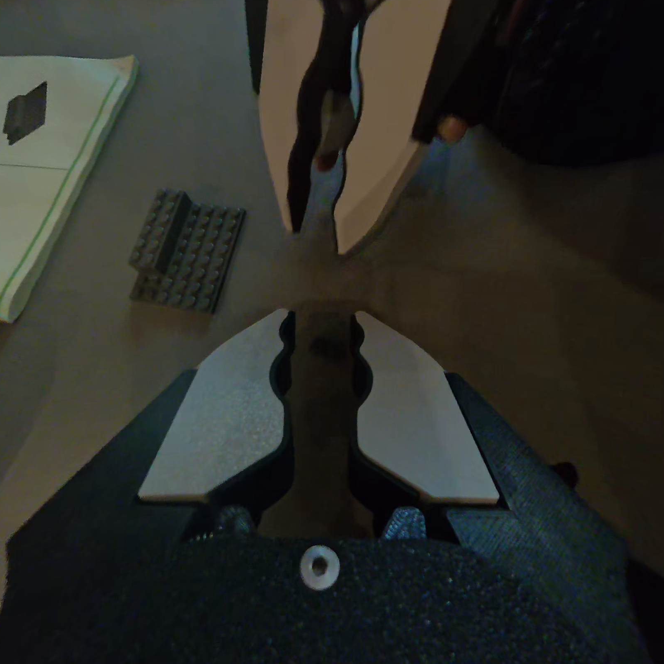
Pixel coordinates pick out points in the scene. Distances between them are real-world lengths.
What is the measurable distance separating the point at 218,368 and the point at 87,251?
160 mm

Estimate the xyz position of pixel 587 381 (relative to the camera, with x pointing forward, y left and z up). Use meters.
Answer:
(0.150, -0.113, -0.022)

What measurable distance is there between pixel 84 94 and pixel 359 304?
246 millimetres

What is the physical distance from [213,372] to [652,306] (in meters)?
0.19

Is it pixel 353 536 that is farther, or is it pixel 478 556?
pixel 353 536

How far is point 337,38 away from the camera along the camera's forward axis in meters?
0.12

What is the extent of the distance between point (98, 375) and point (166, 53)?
23.6 centimetres

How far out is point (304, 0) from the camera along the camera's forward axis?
119 millimetres

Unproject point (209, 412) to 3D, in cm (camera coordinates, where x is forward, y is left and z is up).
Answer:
(7.9, 3.0, -1.9)

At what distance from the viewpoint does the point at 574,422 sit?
0.14 meters

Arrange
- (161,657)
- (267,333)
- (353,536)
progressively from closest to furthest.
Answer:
(161,657) < (267,333) < (353,536)

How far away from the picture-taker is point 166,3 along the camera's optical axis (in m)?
0.26

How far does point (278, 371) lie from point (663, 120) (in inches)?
8.88

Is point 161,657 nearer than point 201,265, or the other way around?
point 161,657

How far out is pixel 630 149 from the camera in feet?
0.59

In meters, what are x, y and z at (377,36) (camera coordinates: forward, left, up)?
(0.111, -0.015, 0.096)

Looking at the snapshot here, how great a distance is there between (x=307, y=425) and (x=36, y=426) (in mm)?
136

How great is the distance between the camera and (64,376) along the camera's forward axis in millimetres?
169

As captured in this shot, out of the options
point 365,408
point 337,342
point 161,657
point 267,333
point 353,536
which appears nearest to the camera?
point 161,657

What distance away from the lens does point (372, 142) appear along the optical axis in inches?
4.87

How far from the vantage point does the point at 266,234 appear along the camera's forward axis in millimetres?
188

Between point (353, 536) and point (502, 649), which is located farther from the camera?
point (353, 536)

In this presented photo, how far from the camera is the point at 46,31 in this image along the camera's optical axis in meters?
0.26
